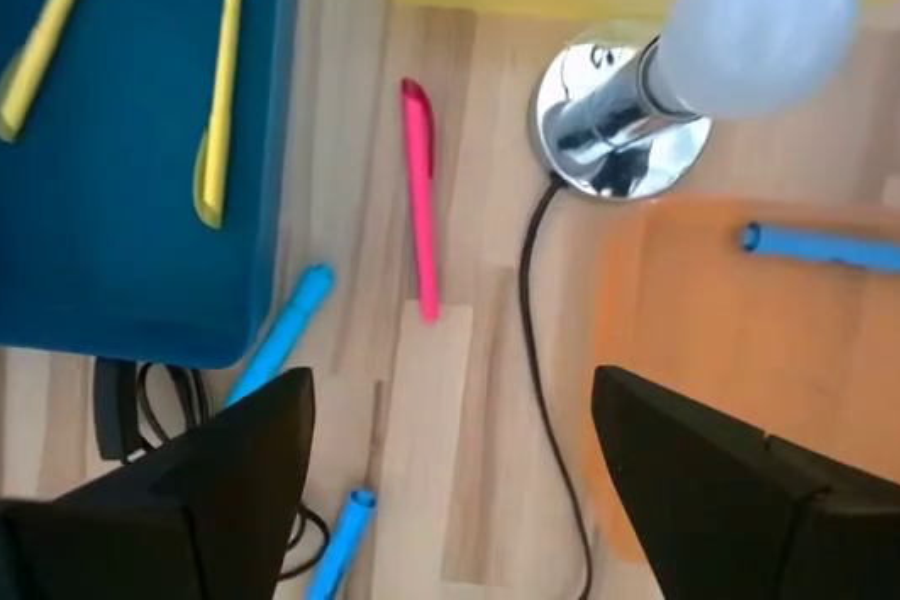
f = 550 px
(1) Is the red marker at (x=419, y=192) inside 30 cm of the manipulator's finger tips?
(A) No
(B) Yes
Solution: B
